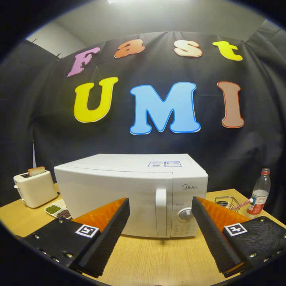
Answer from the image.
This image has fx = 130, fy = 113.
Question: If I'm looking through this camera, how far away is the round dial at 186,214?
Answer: 221 millimetres

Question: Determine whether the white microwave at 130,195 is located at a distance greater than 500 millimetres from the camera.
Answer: no

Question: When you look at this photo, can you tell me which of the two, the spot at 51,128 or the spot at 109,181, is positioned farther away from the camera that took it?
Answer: the spot at 51,128

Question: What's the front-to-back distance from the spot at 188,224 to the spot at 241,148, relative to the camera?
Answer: 279 millimetres

